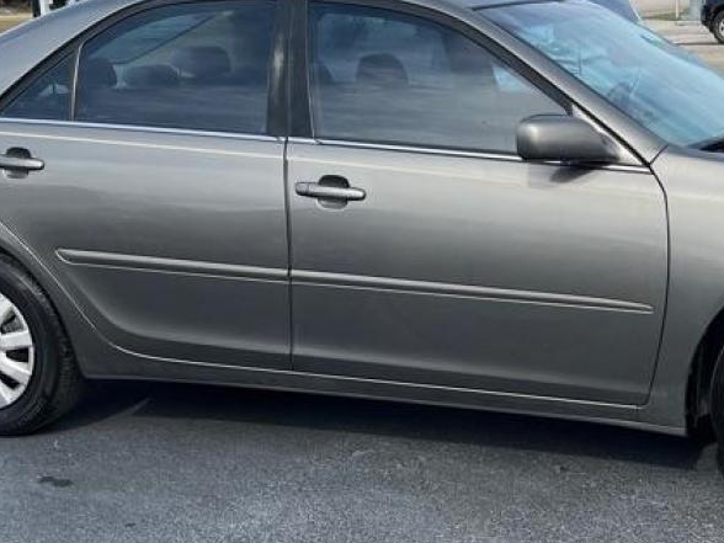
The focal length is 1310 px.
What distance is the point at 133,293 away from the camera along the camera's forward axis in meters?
4.57

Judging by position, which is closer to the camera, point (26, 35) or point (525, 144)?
point (525, 144)

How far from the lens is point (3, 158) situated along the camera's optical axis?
15.4 feet

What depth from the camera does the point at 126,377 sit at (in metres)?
4.74

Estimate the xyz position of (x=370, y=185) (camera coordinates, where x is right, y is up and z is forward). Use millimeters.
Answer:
(28, 269, 4130)

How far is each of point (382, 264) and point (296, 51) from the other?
0.80 m

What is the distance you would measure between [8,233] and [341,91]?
4.21ft

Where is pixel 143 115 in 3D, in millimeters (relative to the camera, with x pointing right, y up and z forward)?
(-730, 530, 4576)

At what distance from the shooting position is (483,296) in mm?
3994

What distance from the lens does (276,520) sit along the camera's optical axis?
4.03 m

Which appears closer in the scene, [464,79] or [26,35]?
[464,79]

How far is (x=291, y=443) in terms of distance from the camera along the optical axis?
4657 mm

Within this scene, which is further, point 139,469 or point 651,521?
point 139,469

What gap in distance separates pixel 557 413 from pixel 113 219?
1.62m

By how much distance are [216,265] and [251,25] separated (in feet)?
2.68

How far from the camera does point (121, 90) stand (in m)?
4.65

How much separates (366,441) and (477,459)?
440 millimetres

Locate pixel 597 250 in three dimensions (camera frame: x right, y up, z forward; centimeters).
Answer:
(69, 6, 382)

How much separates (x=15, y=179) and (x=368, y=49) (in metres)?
1.32

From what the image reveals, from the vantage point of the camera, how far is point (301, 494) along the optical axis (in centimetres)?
422

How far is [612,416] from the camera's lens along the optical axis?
3.98 meters
